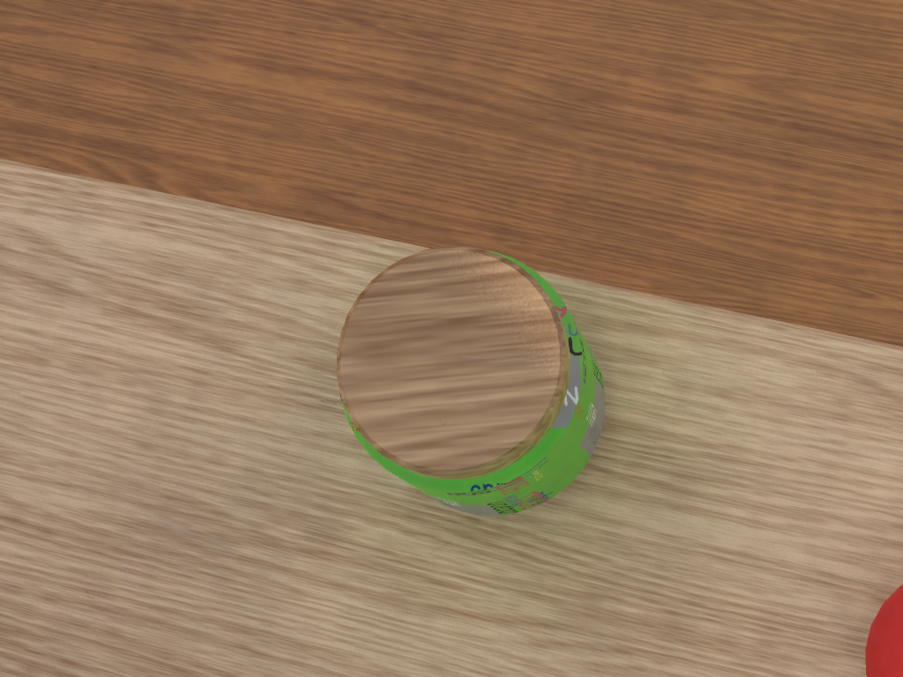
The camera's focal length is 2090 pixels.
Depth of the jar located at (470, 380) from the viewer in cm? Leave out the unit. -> 71.3
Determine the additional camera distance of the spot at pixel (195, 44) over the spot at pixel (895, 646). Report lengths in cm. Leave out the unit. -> 88.0
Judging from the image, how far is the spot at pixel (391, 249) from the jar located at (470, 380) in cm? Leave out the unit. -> 13.6
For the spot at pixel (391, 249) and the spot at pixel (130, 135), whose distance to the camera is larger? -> spot at pixel (130, 135)
